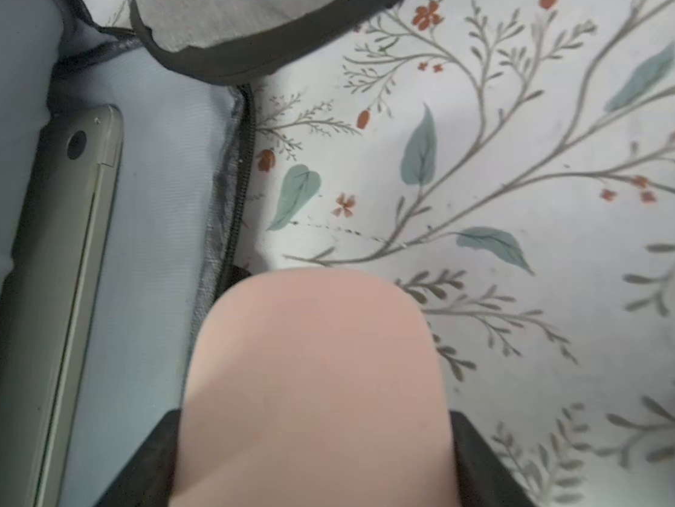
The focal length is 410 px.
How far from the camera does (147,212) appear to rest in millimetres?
184

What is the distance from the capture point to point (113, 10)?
27.1 cm

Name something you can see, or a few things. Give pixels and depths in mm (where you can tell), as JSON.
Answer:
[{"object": "grey laptop", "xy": [82, 241], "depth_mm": 194}, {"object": "pink mouse", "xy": [308, 403]}]

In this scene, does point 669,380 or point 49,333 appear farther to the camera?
point 49,333

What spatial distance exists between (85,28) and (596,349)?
255 mm

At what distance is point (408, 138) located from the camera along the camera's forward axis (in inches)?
6.77

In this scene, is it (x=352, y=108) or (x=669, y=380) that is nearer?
(x=669, y=380)

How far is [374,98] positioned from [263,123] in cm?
5.9

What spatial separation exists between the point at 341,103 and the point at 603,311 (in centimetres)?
12.8

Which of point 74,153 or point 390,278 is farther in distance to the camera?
point 74,153

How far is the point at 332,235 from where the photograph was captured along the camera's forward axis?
0.589 feet

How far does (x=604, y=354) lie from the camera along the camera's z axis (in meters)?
0.138

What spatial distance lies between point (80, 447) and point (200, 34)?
182 millimetres

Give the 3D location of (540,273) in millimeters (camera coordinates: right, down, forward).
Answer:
(71, 6, 148)

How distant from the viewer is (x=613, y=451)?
0.134 metres

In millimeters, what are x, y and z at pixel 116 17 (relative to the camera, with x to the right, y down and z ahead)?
(-158, -157, 267)

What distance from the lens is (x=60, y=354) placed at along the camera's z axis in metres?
0.190

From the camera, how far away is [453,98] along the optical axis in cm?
16.6
